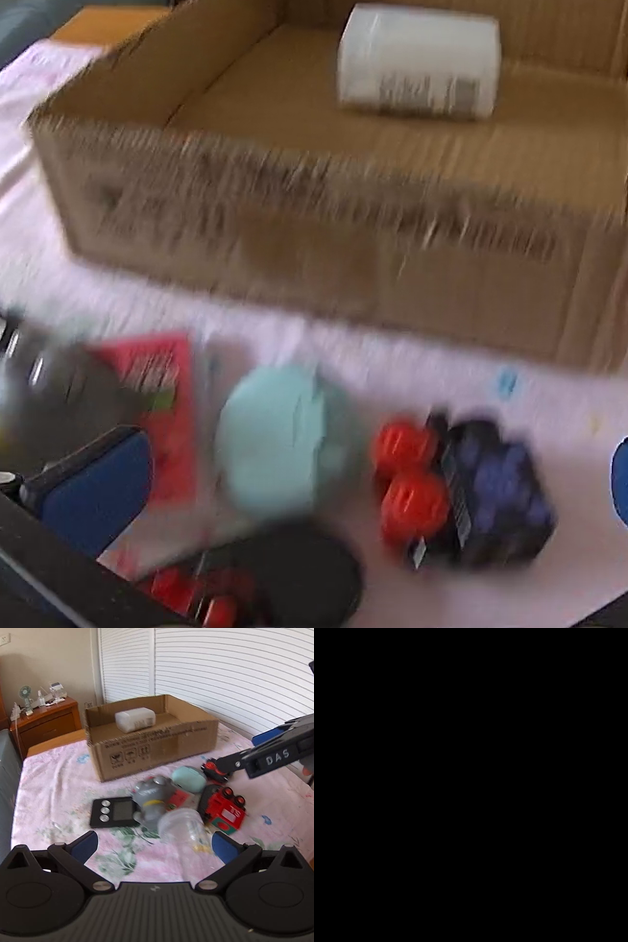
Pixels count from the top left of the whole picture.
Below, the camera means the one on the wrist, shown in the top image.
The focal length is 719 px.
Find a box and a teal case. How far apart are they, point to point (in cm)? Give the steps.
Box: pixel (371, 228), depth ≈ 25.0 cm
Teal case: pixel (290, 435), depth ≈ 23.0 cm
Gap in the image plane ≈ 7.4 cm
Depth gap = 25.0 − 23.0 = 2.0 cm
Total distance = √(gap in the image plane² + depth gap²) = √(7.4² + 2.0²) = 7.7 cm
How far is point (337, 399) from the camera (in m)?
0.24
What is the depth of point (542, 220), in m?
0.23
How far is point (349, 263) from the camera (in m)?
0.26
